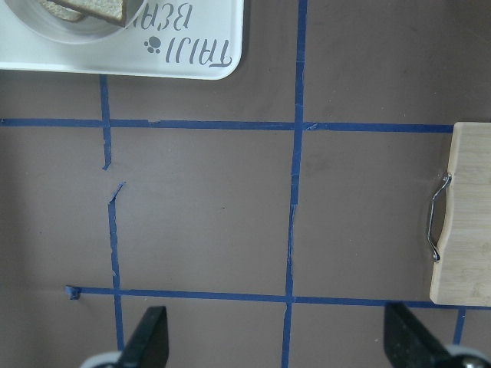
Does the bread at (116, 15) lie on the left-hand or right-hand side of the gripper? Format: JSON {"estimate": "left"}
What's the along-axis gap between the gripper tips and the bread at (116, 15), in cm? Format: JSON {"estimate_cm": 24.3}
